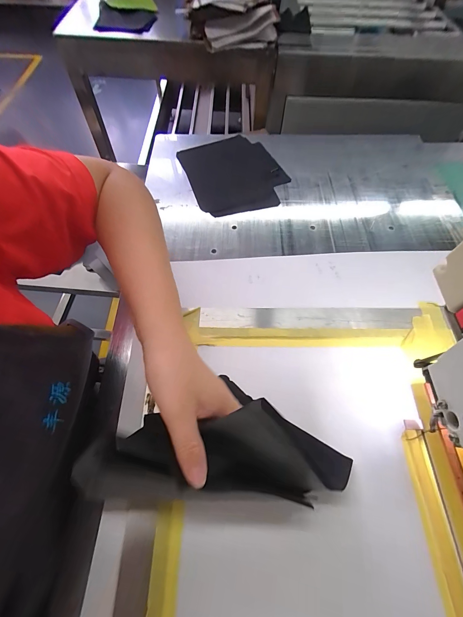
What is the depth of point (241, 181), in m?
0.485
